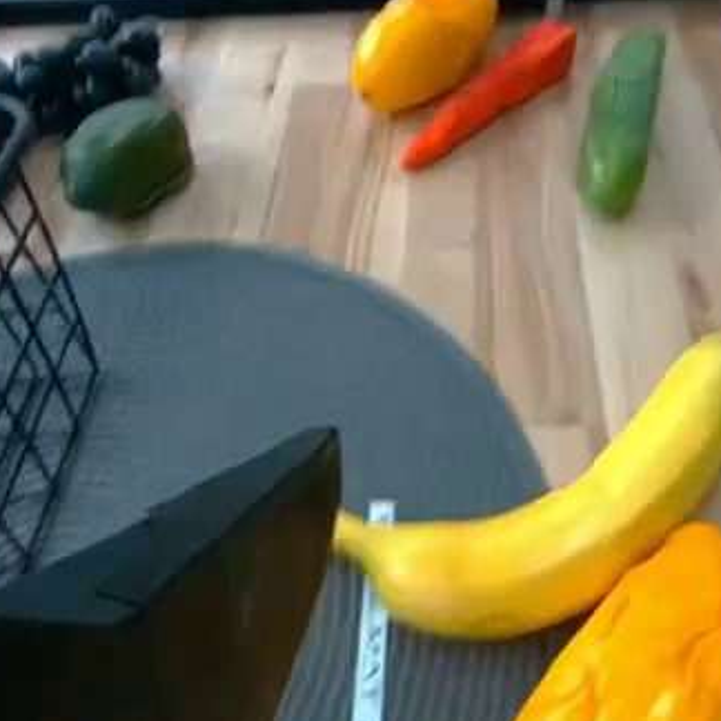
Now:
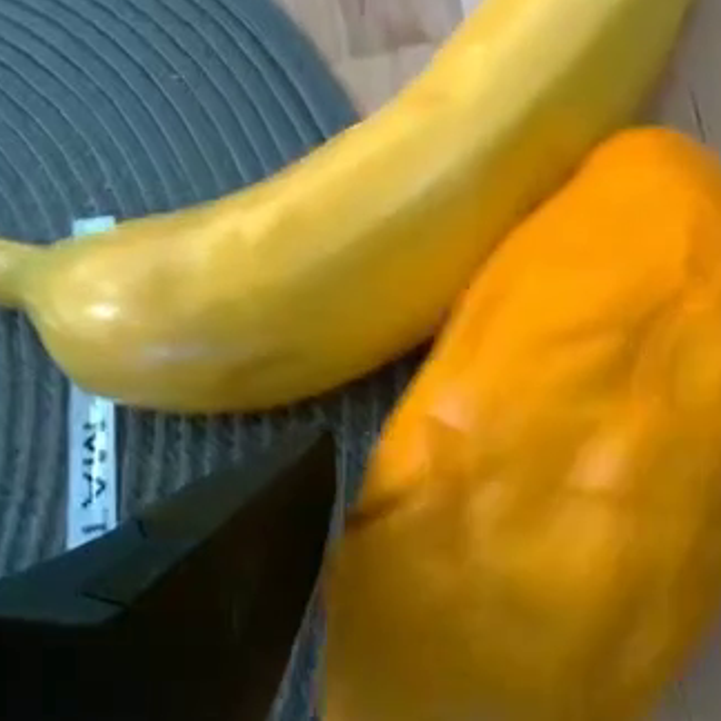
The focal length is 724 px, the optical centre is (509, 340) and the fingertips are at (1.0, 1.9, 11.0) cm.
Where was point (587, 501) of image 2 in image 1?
out of view
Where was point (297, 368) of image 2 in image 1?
[509, 621]
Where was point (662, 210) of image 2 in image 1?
[708, 577]
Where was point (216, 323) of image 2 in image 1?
[480, 593]
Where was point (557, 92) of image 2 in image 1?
[660, 499]
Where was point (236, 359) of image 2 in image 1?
[483, 613]
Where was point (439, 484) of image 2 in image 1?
[587, 699]
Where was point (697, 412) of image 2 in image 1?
[714, 688]
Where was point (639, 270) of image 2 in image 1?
[695, 608]
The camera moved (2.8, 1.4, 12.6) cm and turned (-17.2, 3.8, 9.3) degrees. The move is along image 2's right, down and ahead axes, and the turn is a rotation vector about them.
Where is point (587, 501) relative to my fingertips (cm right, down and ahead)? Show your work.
In image 1: out of view, so can't triangulate
Depth by eye: about 8.6 cm
Right of the camera = (x - centre x) * depth / focal length = (587 - 509) * 8.6 / 724 = 0.9 cm
Down from the camera = (y - centre y) * depth / focal length = (501 - 340) * 8.6 / 724 = 1.9 cm
From the fingertips = (right, down, depth) - fingertips = (0.9, 1.9, 8.6) - (1.0, 1.9, 11.0) = (-0.1, 0.0, -2.4) cm
Between the fingers? yes
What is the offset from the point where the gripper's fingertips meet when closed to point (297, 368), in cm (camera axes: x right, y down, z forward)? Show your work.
In image 1: (509, 621)
Lens distortion: small
With the camera's turn undone = (509, 621) rotated by (17.2, -3.8, -9.3) degrees = (488, 392)
Parallax in x = 488 - 297 = 191 px
Pixels from centre = 488 - 509 = -21 px
Depth = (focal length * move right - pixels from centre * move ahead) / parallax = (724 * 2.8 - (-21) * 12.6) / 191 = (2027.2 - (-264.6)) / 191 = 2291.8 / 191 = 12.0 cm
Right of the camera = (x - centre x) * depth / focal length = (297 - 509) * 12.0 / 724 = -3.5 cm
Down from the camera = (y - centre y) * depth / focal length = (368 - 340) * 12.0 / 724 = 0.5 cm
From the fingertips = (right, down, depth) - fingertips = (-3.5, 0.5, 12.0) - (1.0, 1.9, 11.0) = (-4.5, -1.4, 1.0) cm
Between the fingers? maybe
